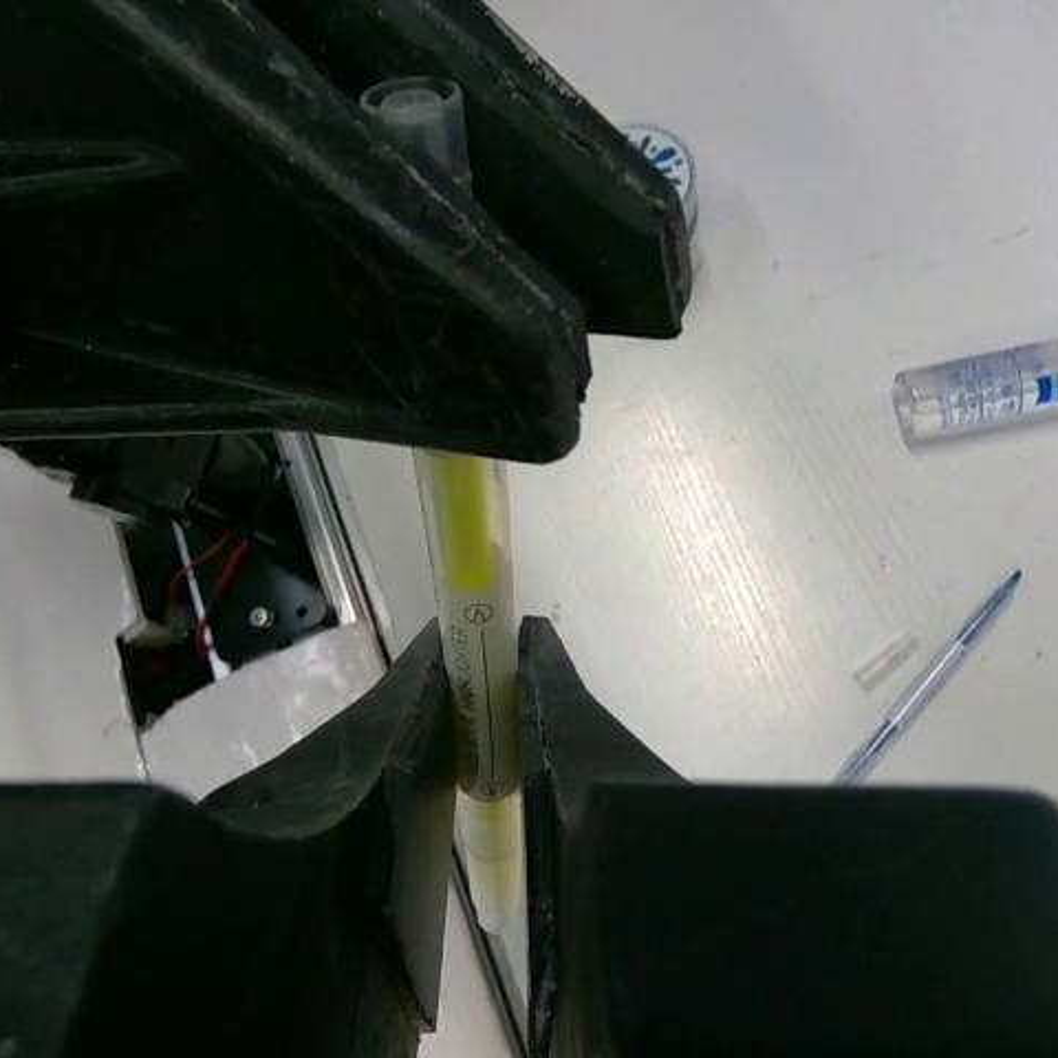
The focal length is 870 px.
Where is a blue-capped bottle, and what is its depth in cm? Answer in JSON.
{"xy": [1041, 380], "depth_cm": 38.8}
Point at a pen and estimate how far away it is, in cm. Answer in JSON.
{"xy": [948, 660], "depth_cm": 39.3}
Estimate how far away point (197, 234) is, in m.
0.072
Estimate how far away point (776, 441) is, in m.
0.437
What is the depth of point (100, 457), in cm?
35.8
